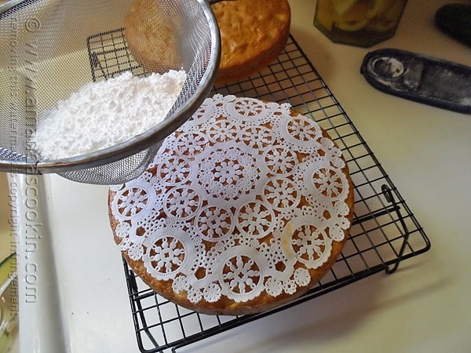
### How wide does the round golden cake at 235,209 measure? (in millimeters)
201

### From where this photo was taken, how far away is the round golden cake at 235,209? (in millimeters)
518

